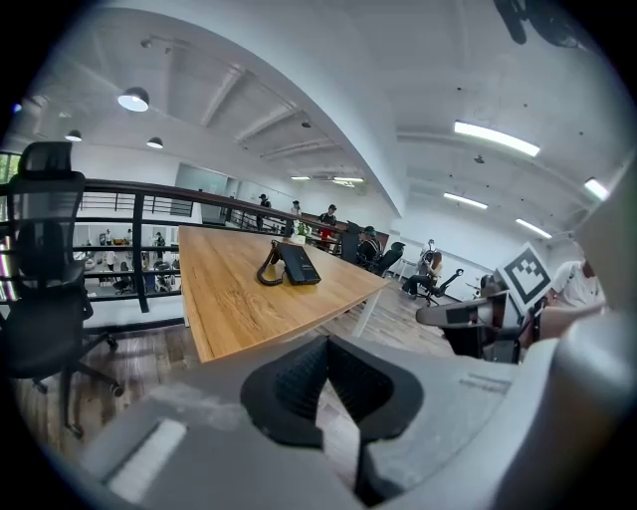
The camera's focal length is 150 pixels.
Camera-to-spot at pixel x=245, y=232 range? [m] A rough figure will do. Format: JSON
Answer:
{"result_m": 1.1}
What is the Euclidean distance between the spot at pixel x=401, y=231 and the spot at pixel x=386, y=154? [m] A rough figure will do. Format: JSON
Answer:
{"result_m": 3.0}
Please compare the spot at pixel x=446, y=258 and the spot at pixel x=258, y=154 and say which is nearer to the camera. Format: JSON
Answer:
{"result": "spot at pixel x=446, y=258"}
